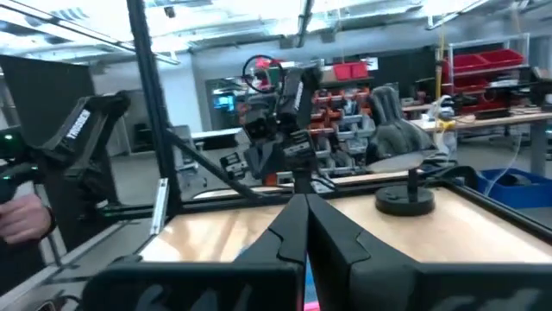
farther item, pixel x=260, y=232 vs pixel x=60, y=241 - Pixel x=60, y=241.
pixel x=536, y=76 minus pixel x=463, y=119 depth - 3 ft.
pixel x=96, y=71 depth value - 16 ft.
